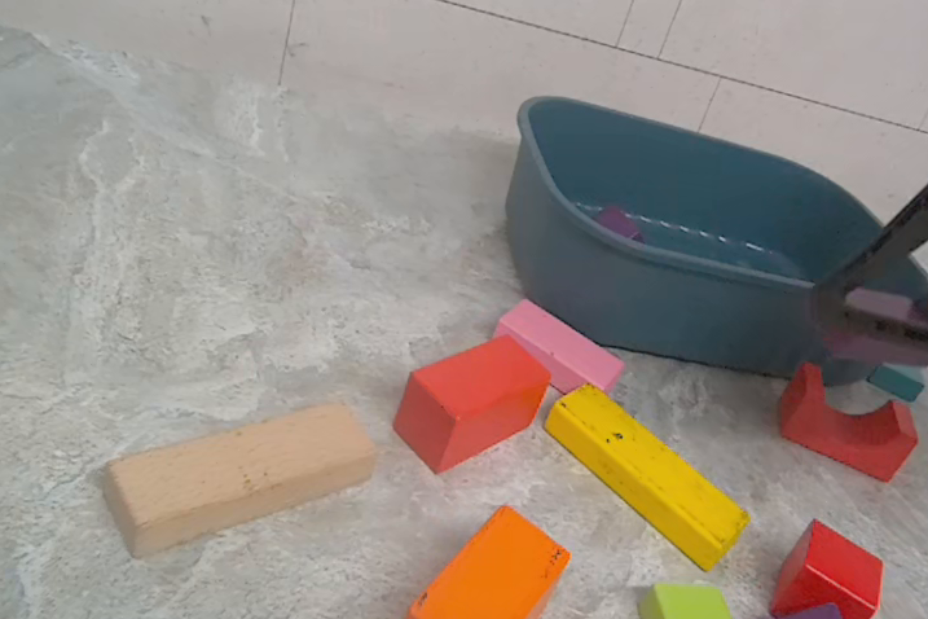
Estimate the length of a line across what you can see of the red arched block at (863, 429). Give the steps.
Real size ≈ 7.4 cm
Opposite edges: (782, 394), (913, 451)
Apparent size = sqrt((913 - 782)^2 + (451 - 394)^2) = 143 px
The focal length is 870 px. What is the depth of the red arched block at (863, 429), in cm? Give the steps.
Depth = focal length * real size / apparent size = 870 * 7.4 / 143 = 45.0 cm
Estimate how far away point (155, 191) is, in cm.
44.9
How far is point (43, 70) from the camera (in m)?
0.508
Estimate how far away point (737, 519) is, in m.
0.379
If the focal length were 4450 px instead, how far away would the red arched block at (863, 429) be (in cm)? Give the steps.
Depth = focal length * real size / apparent size = 4450 * 7.4 / 143 = 230.3 cm
